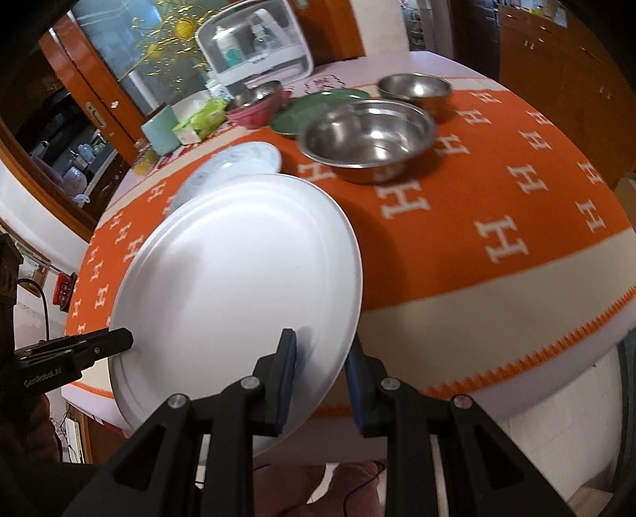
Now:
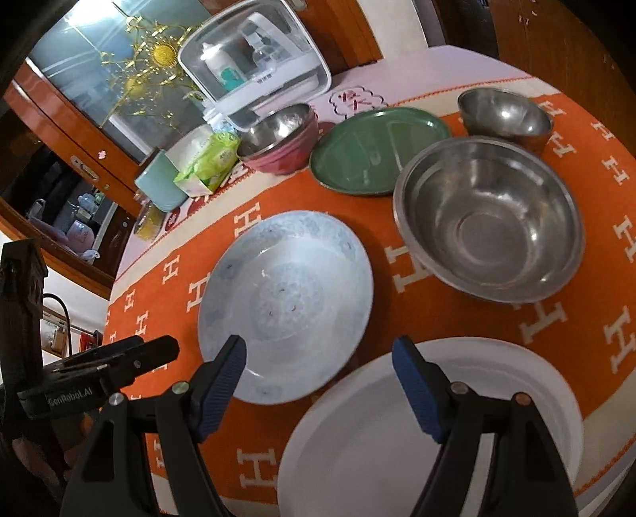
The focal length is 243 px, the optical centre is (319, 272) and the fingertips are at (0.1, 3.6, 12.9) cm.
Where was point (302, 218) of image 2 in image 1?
[252, 146]
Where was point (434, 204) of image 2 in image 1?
[332, 138]
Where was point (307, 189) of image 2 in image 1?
[265, 136]
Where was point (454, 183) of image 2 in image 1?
[350, 127]
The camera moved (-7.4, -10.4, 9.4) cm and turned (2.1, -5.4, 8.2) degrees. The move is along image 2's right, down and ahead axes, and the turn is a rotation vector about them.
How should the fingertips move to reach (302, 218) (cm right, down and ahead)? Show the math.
Match in image 1: (252, 146)
Lens distortion: too large to triangulate
Depth by eye ≈ 22.6 cm
Right of the camera ≈ -1.5 cm
Down from the camera ≈ -5.2 cm
Offset = (right, down, depth) − fingertips = (-1.5, -5.2, 22.6) − (0.1, 3.6, 12.9) = (-1.6, -8.8, 9.7) cm
Between the fingers? no
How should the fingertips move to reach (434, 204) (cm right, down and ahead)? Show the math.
Match in image 1: (332, 138)
Lens distortion: too large to triangulate
Depth by eye ≈ 17.8 cm
Right of the camera ≈ 9.5 cm
Down from the camera ≈ -5.6 cm
Offset = (right, down, depth) − fingertips = (9.5, -5.6, 17.8) − (0.1, 3.6, 12.9) = (9.4, -9.2, 4.9) cm
Between the fingers? no
